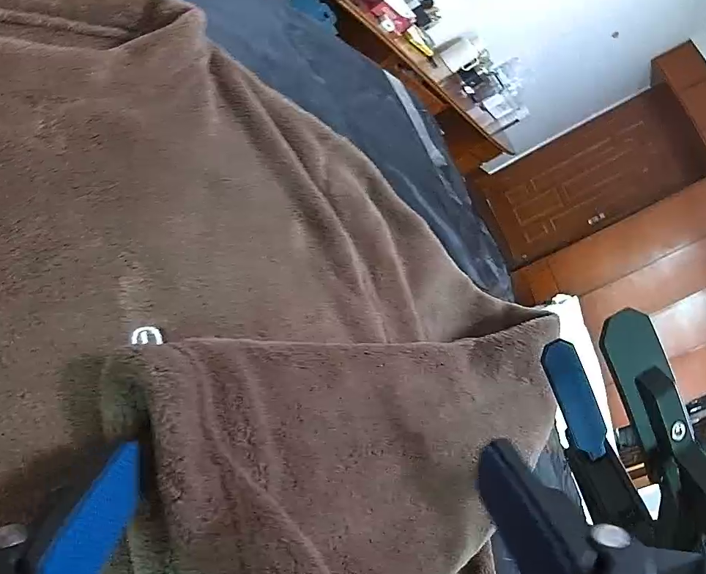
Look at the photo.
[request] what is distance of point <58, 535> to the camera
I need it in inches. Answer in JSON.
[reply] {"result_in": 2.5}
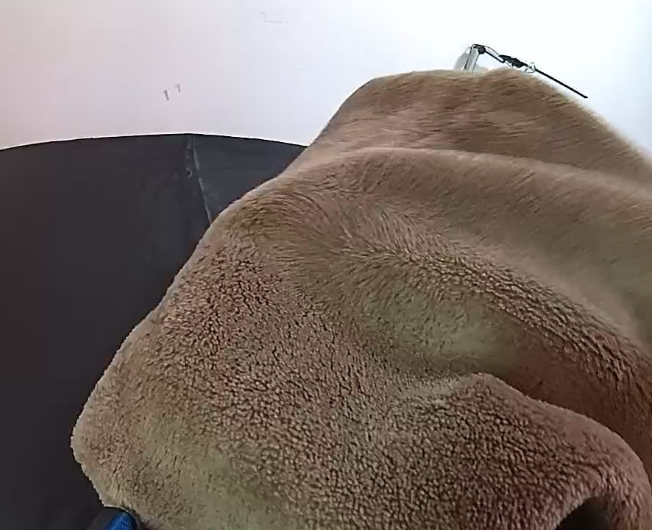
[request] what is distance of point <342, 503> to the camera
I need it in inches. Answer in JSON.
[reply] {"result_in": 3.3}
